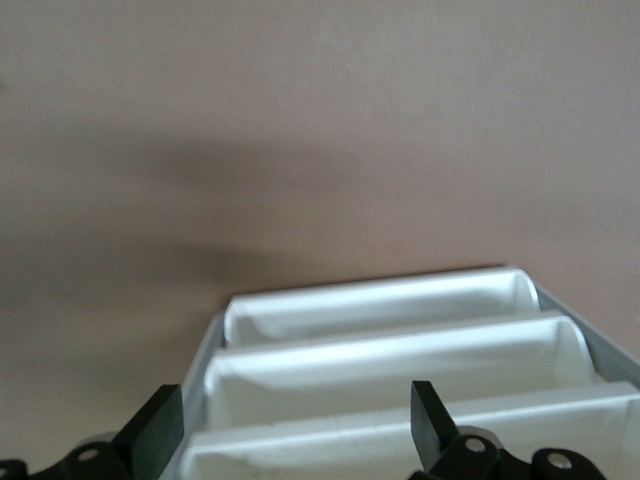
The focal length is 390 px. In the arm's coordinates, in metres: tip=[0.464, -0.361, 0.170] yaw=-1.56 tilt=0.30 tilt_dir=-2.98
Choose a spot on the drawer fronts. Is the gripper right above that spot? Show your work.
Drawer fronts: at (390, 361)
Going straight down, the gripper lands at: (300, 239)
Error right in the image ≈ 0.061 m
Error up in the image ≈ -0.062 m
Image right, in the arm's axes = (cos(yaw), sin(yaw)) = (cos(-1.56), sin(-1.56)) = (0.011, -1.000)
Image up, in the arm's axes = (-sin(yaw), cos(yaw)) = (1.000, 0.011)
Move = error right × image right + error up × image up = 0.061 × (0.011, -1.000) + (-0.062) × (1.000, 0.011) = (-0.061, -0.062) m
Target = tip + move = (0.464, -0.361) + (-0.061, -0.062) = (0.403, -0.423) m
Distance to move = √((-0.061)² + (-0.062)²) = 0.087 m
Lined up (within 0.02 m)? 0.087 ≥ 0.02, so no
